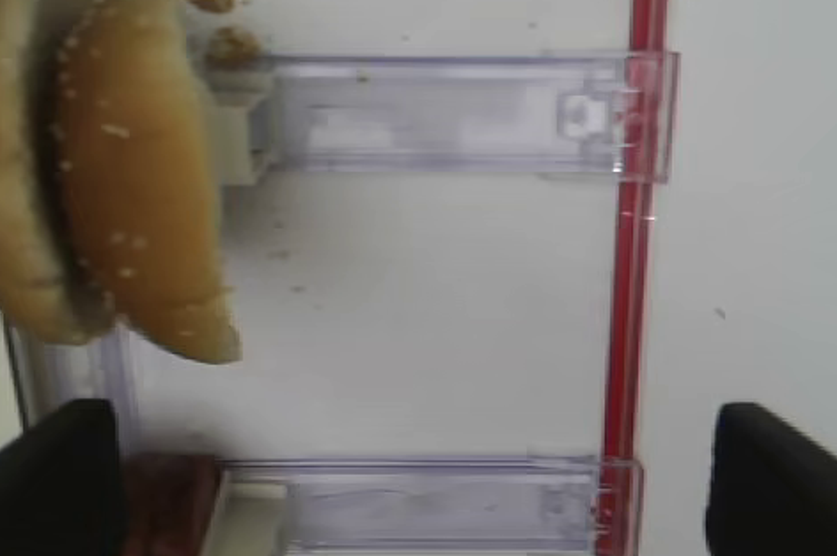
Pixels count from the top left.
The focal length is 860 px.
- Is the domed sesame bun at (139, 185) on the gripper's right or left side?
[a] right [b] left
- [b]
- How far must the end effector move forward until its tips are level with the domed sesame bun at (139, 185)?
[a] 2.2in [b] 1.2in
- [a]
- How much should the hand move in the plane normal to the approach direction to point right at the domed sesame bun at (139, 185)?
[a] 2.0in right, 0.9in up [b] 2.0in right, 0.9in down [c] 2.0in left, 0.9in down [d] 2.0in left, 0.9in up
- [d]
